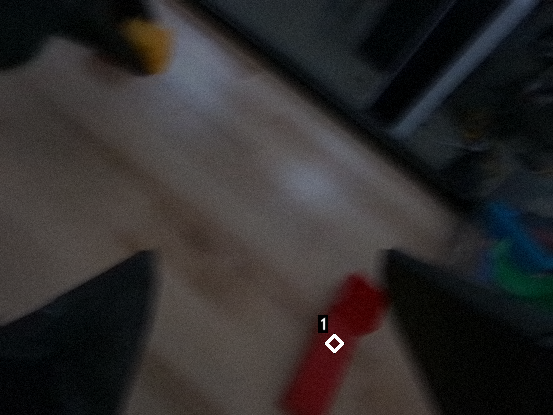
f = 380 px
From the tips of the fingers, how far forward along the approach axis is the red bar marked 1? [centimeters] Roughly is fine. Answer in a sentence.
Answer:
The forward offset of the red bar marked 1 from the gripper's fingertips along the approach axis is 10 cm.
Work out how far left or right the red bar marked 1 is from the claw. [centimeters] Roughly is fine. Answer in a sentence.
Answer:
The horizontal offset in the image from the tool tip to the red bar marked 1 is 5 cm to the right.
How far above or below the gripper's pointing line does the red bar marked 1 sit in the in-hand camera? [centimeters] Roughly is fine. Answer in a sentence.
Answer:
The up/down move of the end effector in its own frame that lines it up with the red bar marked 1 is 12 cm down.
